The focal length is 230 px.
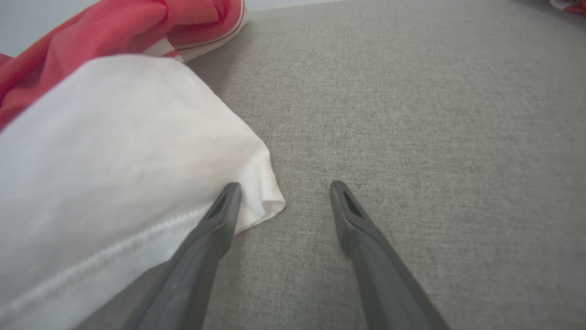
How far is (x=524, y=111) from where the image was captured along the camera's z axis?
4.42 inches

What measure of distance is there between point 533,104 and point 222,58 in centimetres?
21.6

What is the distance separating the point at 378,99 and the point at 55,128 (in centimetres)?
14.4

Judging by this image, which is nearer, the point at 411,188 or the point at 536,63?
the point at 411,188

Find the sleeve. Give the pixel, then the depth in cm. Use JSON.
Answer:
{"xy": [118, 160], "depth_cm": 7.3}

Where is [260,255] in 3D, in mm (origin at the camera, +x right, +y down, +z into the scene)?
(-14, 30, 92)

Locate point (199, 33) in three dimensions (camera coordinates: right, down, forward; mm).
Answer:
(-70, -110, 162)

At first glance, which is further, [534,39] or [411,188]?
[534,39]

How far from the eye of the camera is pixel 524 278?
7.3cm

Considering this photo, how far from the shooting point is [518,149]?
0.100 metres

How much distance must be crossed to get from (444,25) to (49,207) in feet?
0.865

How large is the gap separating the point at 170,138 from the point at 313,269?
0.075 metres

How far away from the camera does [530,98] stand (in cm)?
11.7

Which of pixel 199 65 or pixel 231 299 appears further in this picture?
pixel 199 65

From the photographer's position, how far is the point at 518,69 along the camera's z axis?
13.2 cm

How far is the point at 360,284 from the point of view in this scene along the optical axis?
72mm

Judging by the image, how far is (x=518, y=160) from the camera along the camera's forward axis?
97mm

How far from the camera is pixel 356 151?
4.45 inches
